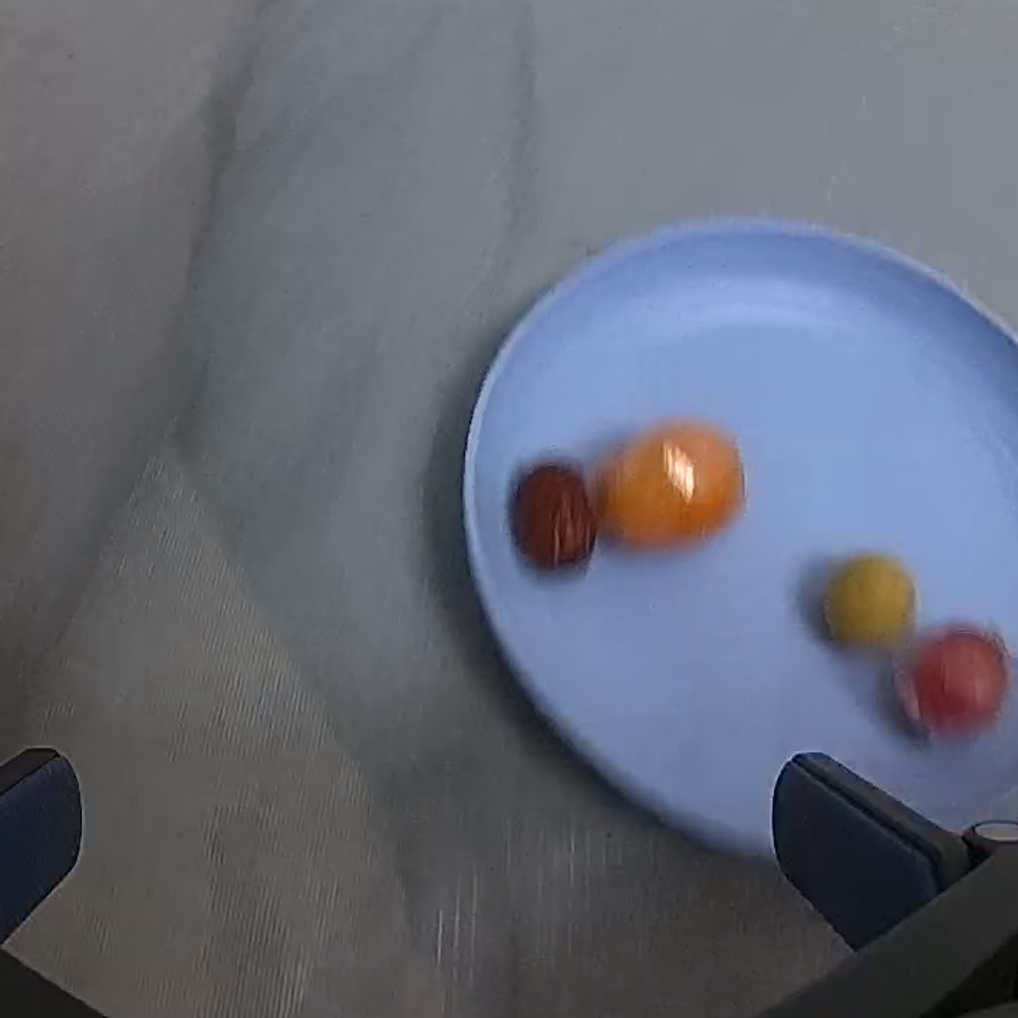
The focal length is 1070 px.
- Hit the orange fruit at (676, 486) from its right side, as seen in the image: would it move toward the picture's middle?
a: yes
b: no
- a
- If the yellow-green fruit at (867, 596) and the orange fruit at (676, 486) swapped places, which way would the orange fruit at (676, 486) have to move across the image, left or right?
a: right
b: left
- a
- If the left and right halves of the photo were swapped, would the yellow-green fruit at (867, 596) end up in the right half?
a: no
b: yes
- a
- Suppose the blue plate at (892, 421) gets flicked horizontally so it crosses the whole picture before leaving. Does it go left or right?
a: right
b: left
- b
